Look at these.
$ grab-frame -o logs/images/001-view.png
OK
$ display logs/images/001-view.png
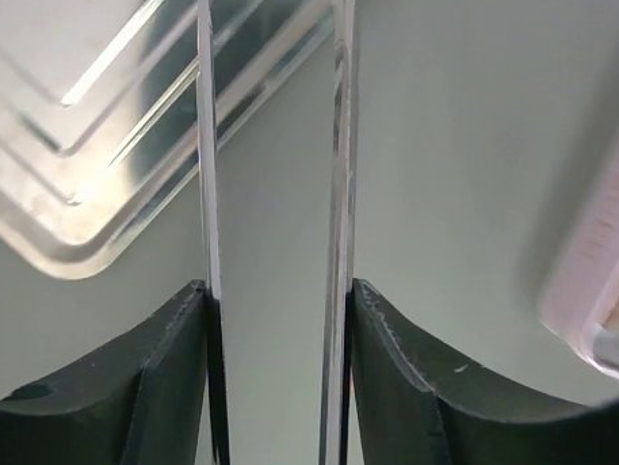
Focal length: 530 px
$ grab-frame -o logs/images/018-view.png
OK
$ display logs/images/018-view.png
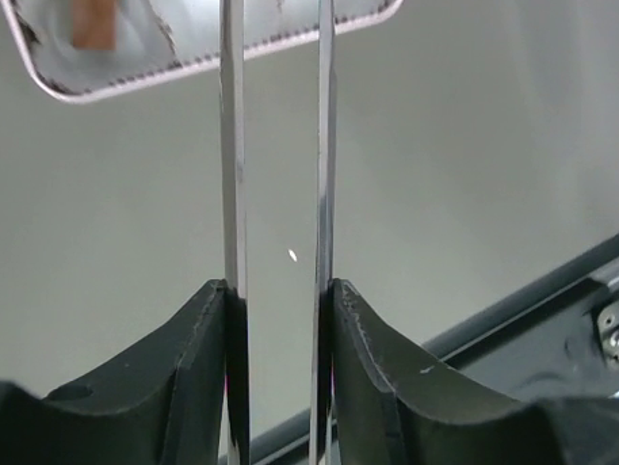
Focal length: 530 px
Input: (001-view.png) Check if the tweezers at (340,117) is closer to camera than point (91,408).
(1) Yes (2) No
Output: 2
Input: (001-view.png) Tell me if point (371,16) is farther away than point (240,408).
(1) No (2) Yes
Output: 1
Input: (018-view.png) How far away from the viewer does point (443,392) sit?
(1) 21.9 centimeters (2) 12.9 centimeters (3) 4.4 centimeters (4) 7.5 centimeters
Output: 4
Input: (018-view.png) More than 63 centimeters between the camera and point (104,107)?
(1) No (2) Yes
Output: 1
